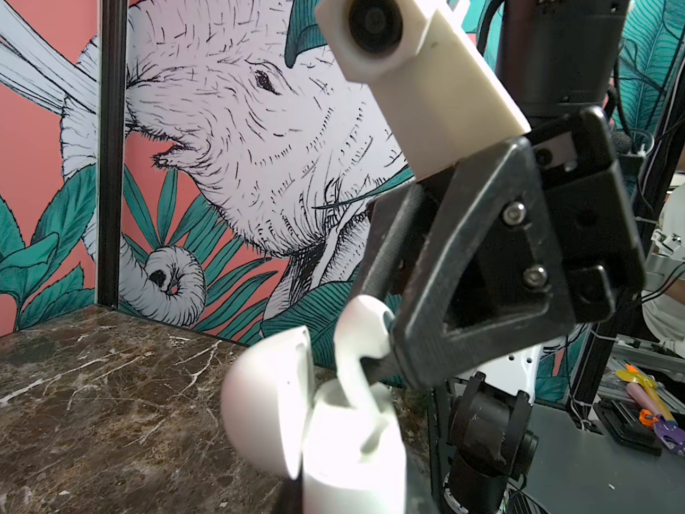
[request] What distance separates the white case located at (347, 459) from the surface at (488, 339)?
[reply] 5.2 cm
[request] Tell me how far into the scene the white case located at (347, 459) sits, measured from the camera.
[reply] 6.8 cm
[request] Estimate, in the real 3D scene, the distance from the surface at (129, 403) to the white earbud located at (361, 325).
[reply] 54.2 cm
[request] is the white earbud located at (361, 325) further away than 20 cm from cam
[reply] no
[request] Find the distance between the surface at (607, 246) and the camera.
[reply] 11.9 cm
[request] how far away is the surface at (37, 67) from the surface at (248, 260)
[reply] 47.4 cm
